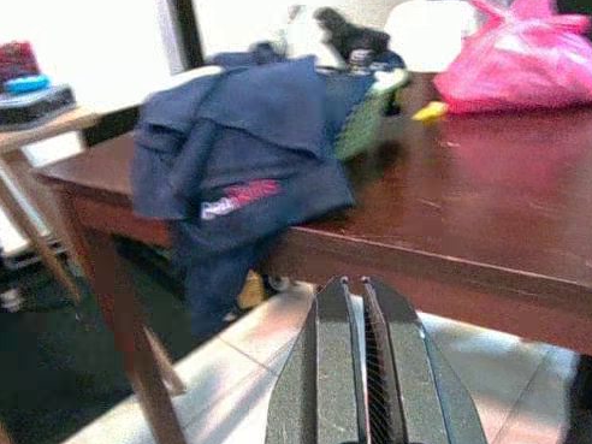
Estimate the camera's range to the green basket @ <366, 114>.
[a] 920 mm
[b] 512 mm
[b]
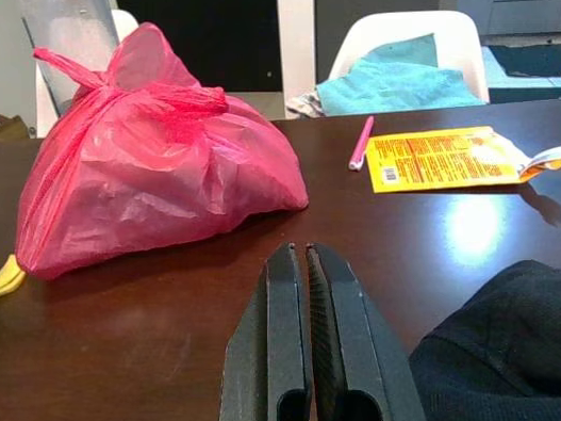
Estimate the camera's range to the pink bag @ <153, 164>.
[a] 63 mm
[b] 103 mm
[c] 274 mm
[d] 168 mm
[c]
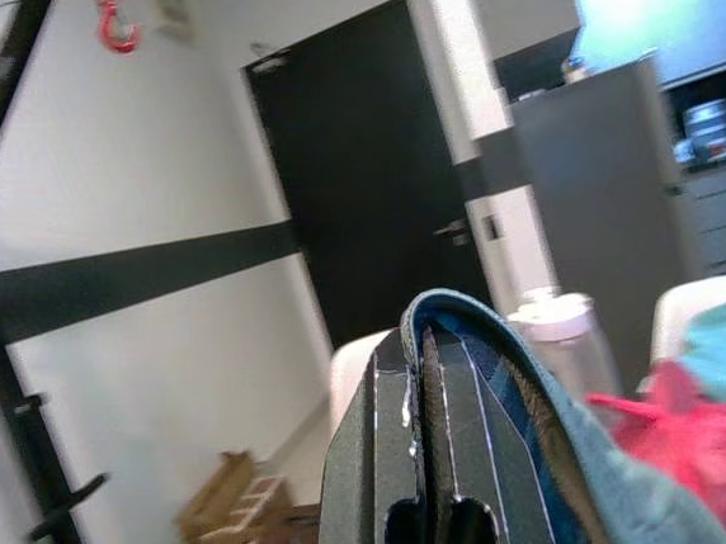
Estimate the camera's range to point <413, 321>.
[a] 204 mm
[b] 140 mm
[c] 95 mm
[c]
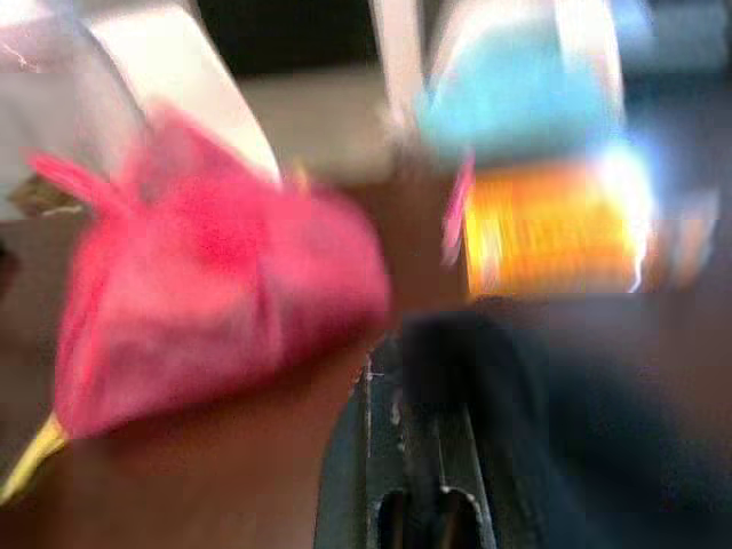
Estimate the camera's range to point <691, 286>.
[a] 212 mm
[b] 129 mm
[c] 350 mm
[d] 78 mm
[c]
